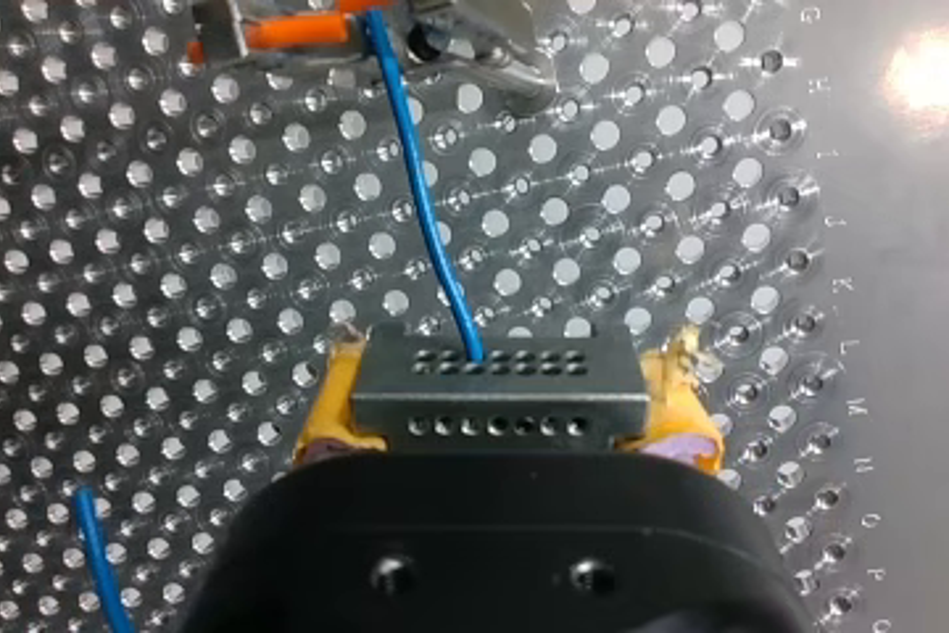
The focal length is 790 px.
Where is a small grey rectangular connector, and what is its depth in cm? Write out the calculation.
Pixel: (554, 394)
Edges: (357, 387), (644, 387)
Span in pixels = 644 - 357 = 287 px
Actual span ≈ 4.4 cm
Distance = focal length * actual span / span in pixels = 790 * 4.4 / 287 = 12.1 cm
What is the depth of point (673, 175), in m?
0.247
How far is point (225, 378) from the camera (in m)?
0.293
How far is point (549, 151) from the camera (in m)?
0.251
